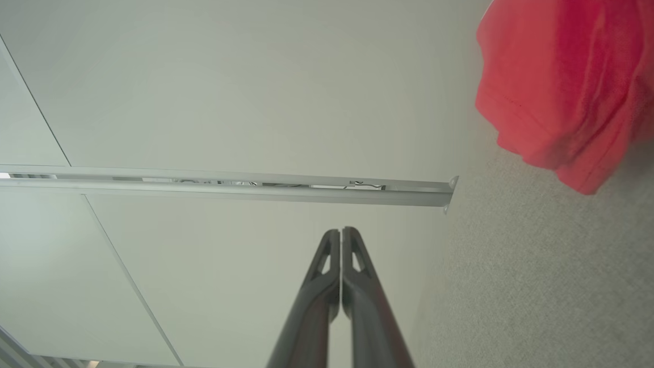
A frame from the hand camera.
what is distance of the spot at (531,105) to the camera
I need it in cm.
Answer: ~13.8 cm
So how much further back is the spot at (469,247) than the garment near (578,81), then? I need it in cm.
Answer: ~19.0 cm
Which of the spot at (91,236) and the spot at (220,116) is at the greater distance from the camera?
Answer: the spot at (91,236)
Depth of the spot at (544,237) from the viewer? I need it in cm.
Answer: ~18.6 cm
Estimate the true distance between the garment near (578,81) and the spot at (220,116). I need it in cm.
Answer: ~65.8 cm
